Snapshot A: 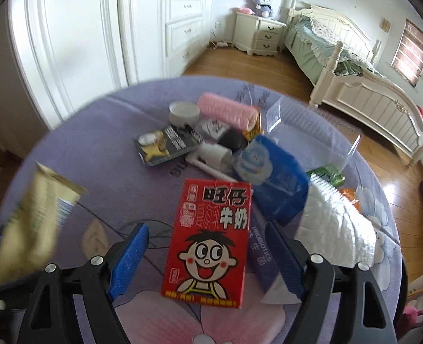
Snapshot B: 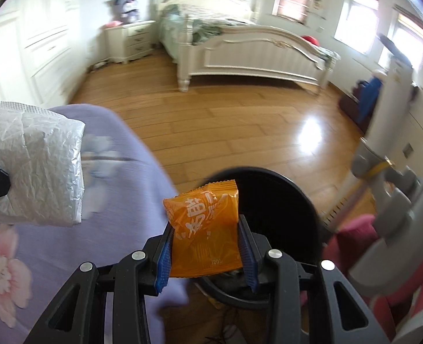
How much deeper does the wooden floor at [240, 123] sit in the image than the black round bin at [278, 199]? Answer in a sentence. The front-to-back separation from the black round bin at [278, 199] back to the wooden floor at [240, 123] is 79.7 cm.
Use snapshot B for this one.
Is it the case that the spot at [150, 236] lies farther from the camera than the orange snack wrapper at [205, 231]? Yes
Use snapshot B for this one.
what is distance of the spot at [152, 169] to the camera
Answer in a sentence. The picture puts the spot at [152, 169] at a depth of 20.4 cm.
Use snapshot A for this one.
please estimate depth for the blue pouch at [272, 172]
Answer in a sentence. The blue pouch at [272, 172] lies at roughly 14.5 cm from the camera.
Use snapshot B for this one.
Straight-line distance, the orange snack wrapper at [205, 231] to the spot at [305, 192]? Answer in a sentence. The straight-line distance between the orange snack wrapper at [205, 231] and the spot at [305, 192] is 94.1 cm.
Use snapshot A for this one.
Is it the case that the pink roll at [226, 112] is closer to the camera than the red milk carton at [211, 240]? No
